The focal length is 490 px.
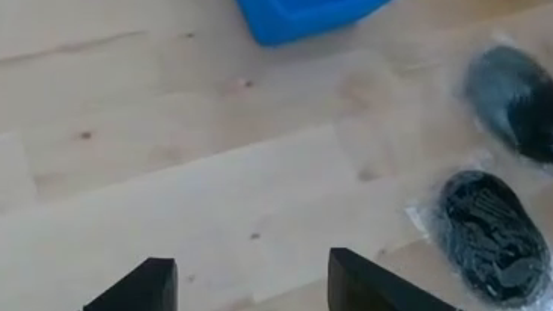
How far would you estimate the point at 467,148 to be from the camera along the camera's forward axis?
37.6 cm

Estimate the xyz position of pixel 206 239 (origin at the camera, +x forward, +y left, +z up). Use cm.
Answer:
(28.5, 4.2, -5.0)

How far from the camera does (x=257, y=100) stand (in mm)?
328

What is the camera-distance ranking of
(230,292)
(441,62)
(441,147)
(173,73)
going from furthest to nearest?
1. (441,62)
2. (441,147)
3. (173,73)
4. (230,292)

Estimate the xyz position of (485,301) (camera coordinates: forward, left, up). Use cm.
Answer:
(33.8, -13.5, -9.6)

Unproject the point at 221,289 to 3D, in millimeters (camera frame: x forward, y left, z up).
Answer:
(279, 32, -78)

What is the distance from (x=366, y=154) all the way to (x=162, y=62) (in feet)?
0.490

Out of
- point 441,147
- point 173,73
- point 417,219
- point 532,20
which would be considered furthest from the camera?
point 532,20

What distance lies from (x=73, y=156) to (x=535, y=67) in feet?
1.198

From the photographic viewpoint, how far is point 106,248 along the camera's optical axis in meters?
0.263

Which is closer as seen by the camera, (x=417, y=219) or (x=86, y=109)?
(x=86, y=109)

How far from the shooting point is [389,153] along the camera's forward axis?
1.151ft

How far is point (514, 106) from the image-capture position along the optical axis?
0.401 metres

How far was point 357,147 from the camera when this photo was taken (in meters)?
0.343

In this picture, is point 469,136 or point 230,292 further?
point 469,136

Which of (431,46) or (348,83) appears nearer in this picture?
(348,83)

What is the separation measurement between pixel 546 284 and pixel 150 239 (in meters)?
0.274

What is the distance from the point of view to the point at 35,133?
0.880ft

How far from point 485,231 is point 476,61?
0.136 meters

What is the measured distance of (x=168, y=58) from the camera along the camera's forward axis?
315mm

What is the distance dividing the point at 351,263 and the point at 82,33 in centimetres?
26.2

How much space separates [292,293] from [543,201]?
0.210 m

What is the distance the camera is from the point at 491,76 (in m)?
0.407
